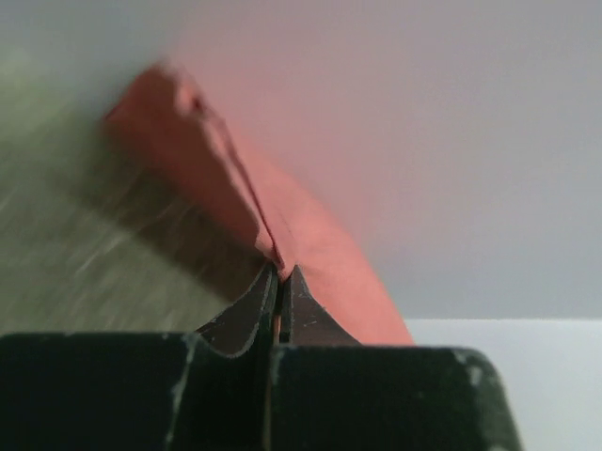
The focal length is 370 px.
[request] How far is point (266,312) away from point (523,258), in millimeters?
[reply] 629
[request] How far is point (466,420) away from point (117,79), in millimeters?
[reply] 402
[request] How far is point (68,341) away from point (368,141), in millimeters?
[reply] 384
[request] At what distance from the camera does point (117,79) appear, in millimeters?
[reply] 348
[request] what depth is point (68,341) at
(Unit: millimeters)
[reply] 34
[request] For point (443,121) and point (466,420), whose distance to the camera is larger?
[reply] point (443,121)
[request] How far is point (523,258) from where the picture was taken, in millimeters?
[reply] 599
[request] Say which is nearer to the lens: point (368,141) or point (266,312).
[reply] point (266,312)
